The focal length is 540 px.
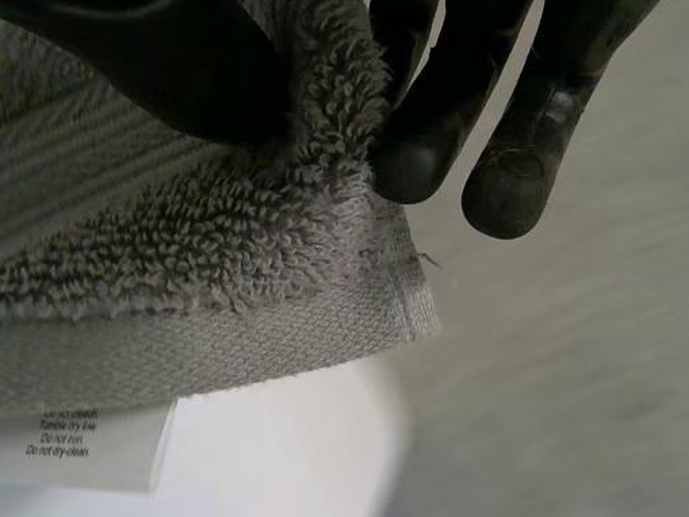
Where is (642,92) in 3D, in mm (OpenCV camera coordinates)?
(289, -161, 513)

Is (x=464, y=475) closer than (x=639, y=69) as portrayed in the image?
No

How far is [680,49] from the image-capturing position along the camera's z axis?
0.494 metres

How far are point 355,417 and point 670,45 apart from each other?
511mm

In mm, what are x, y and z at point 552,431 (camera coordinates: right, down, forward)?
(244, 202, 634)

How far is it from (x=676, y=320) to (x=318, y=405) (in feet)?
1.269

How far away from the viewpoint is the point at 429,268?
0.622 meters

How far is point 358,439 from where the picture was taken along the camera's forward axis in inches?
24.76

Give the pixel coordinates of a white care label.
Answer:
(76, 444)

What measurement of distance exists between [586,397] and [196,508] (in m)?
0.442

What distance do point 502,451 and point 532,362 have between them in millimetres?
126

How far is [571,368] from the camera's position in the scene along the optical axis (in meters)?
0.608

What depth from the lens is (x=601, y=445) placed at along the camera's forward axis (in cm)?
62.2

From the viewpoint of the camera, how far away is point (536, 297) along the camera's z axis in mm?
596

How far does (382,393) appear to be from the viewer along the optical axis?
2.248 feet

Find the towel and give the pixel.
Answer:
(178, 242)

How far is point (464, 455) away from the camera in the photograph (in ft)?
2.217
